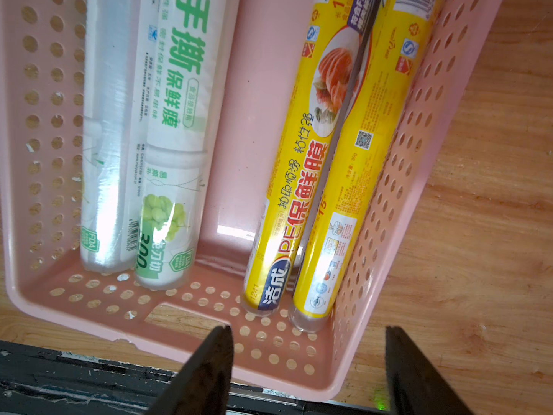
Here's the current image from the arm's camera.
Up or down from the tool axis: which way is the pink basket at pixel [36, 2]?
up
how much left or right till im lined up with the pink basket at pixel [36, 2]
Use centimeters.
16.8 cm left
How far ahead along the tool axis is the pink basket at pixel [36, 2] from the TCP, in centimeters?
12.1 cm
